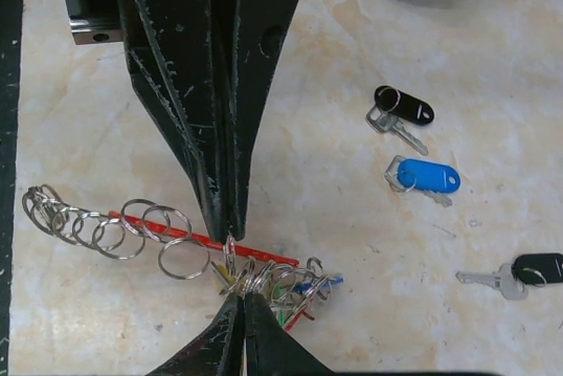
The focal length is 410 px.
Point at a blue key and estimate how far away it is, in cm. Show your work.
Pixel: (424, 176)
Edges: (426, 190), (431, 163)
Size in pixels = √((431 − 426)² + (190 − 163)²) = 27 px
Physical size ≈ 2.1 cm
Distance from the camera = focal length × physical size ÷ size in pixels = 410 × 2.1 ÷ 27 = 31.9 cm
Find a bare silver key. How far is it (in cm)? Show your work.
Pixel: (385, 124)
Edges: (368, 114), (421, 141)
Size in pixels = √((421 − 368)² + (141 − 114)²) = 59 px
Physical size ≈ 4.4 cm
Distance from the camera = focal length × physical size ÷ size in pixels = 410 × 4.4 ÷ 59 = 30.6 cm
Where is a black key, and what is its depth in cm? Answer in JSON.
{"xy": [538, 270], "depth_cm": 28.7}
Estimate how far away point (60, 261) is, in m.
0.250
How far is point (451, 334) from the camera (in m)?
0.272
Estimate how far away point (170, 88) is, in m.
0.123
